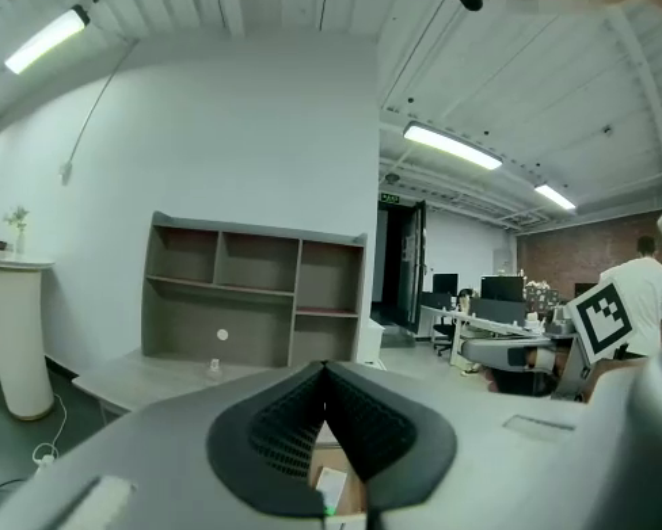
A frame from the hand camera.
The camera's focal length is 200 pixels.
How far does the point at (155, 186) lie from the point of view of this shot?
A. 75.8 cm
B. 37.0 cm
A. 75.8 cm
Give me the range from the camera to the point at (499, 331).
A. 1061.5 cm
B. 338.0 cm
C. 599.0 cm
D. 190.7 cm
D. 190.7 cm
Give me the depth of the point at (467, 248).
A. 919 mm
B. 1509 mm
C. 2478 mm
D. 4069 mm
D. 4069 mm
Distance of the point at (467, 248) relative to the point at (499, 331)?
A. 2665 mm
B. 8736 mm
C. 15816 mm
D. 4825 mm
A. 2665 mm
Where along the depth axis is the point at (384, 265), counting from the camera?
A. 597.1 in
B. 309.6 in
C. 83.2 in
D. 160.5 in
D. 160.5 in
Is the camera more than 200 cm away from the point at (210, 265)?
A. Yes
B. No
B. No
